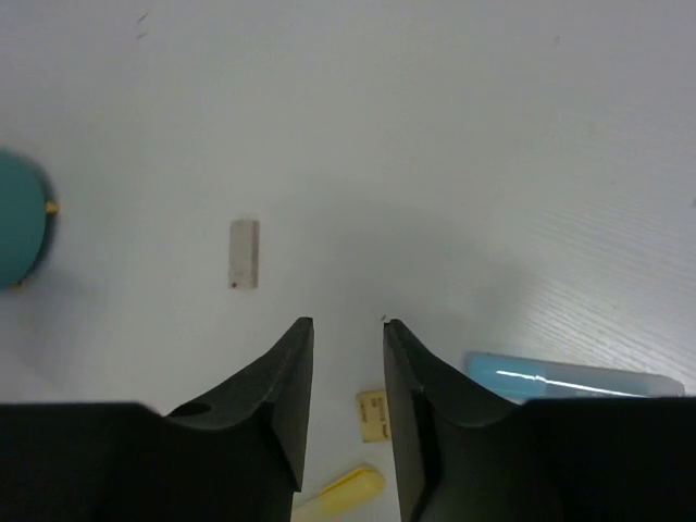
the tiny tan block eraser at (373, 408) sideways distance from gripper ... Right 0.6 in.
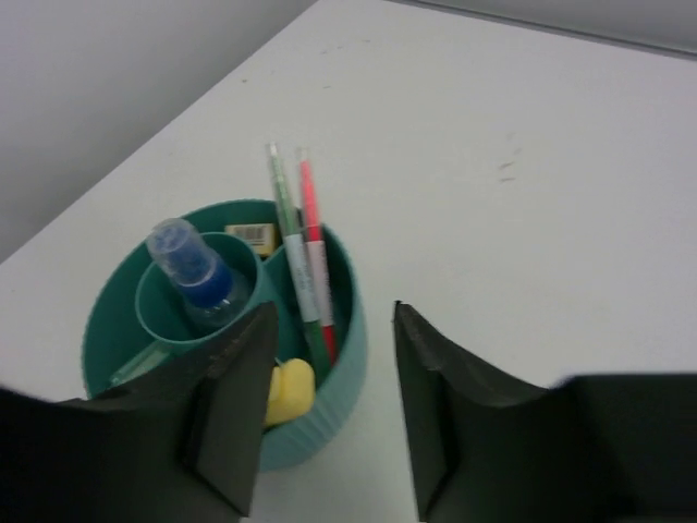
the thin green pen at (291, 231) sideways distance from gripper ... Left 1.0 in.
